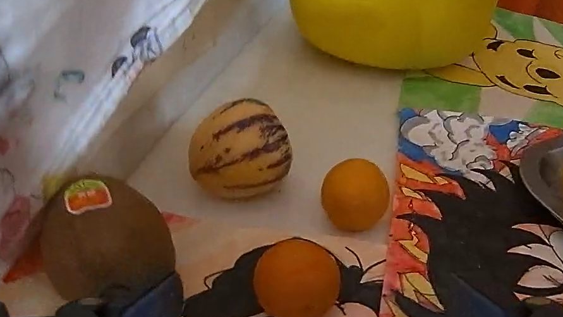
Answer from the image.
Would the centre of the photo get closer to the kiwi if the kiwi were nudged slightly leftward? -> no
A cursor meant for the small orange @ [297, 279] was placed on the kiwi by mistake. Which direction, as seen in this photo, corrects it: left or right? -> right
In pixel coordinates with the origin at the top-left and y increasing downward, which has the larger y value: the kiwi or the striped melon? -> the kiwi
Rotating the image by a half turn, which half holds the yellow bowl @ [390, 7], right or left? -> left
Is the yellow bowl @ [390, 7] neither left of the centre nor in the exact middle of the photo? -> yes
